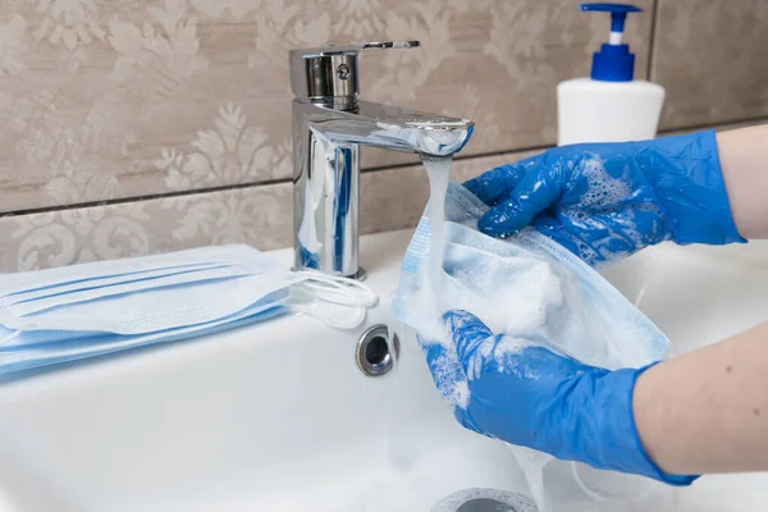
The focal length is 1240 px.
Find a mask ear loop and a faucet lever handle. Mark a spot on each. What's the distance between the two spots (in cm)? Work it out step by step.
Mask ear loop: pixel (332, 296), depth ≈ 88.5 cm
Faucet lever handle: pixel (333, 72), depth ≈ 83.7 cm
Gap across the image ≈ 15.3 cm
Depth gap = 88.5 - 83.7 = 4.8 cm
Straight-line distance = √(gap across the image² + depth gap²) = √(15.3² + 4.8²) = 16.0 cm
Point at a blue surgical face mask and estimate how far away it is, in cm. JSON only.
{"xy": [522, 291], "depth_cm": 79.3}
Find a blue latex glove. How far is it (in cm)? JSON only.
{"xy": [613, 195], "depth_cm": 86.8}
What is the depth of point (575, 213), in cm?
87.1
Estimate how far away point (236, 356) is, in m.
0.836
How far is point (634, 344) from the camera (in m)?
0.789
